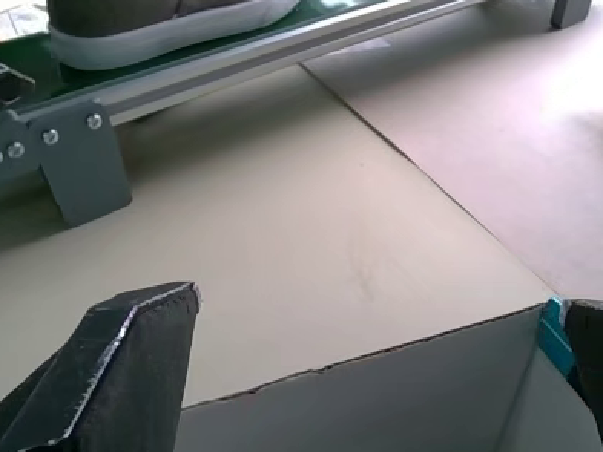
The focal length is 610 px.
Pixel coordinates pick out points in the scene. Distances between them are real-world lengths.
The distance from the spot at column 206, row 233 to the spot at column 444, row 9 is 262 mm.
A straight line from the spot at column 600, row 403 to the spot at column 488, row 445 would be 134 mm long.
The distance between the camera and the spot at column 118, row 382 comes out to 68 mm.
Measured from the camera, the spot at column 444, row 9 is 468 mm away.
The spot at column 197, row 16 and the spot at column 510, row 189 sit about 214 mm from each other.
